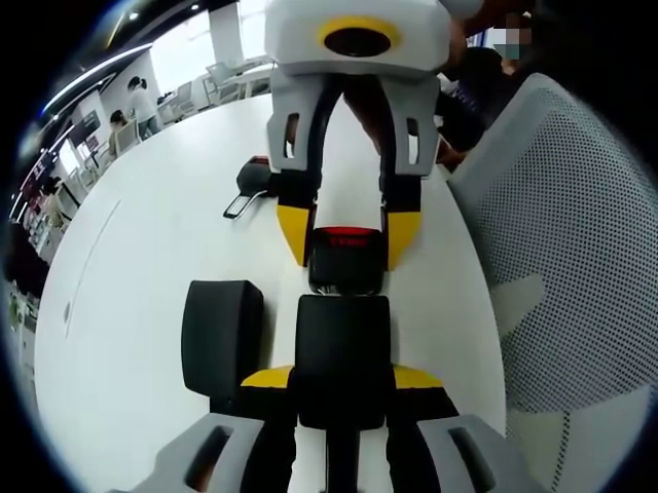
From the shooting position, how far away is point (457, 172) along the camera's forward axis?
0.704 ft

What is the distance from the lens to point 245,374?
0.110m

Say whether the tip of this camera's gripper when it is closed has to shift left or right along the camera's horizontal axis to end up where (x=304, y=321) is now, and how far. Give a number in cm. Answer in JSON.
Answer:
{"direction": "left", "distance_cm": 2.1}

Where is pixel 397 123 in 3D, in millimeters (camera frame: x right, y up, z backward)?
(33, 77, -100)

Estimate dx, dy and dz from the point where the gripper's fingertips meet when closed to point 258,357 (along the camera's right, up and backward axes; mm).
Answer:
(-58, -7, -14)

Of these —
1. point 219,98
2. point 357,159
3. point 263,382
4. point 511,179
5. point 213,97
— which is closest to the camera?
point 263,382

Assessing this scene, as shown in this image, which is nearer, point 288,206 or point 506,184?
point 288,206

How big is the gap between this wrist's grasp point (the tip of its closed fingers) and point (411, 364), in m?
0.047

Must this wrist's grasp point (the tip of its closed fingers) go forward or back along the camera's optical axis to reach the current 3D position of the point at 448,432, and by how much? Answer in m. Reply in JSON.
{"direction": "back", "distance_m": 0.068}

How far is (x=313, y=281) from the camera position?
0.142 metres

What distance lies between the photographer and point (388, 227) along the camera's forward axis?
13.7cm

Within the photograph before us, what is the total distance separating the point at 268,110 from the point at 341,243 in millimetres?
427

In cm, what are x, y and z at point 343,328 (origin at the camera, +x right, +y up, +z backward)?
(0.3, -3.4, -10.6)

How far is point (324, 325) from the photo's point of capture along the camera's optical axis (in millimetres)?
107

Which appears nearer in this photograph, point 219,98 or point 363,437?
point 363,437

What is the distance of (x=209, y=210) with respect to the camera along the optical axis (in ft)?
0.683

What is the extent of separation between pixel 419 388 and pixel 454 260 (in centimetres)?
12.4

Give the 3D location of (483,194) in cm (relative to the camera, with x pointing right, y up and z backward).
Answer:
(15.8, 7.2, -19.1)

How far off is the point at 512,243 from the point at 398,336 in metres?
0.149

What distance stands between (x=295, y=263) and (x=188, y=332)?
96 millimetres

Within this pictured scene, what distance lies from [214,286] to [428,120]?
164 mm

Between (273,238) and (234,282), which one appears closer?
(234,282)

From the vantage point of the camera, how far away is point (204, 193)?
0.741 feet

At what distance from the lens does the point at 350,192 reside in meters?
0.210

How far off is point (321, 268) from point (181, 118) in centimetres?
397.1

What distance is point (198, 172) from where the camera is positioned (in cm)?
25.7

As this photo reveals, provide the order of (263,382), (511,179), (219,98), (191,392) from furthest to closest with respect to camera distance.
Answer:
(219,98)
(511,179)
(191,392)
(263,382)
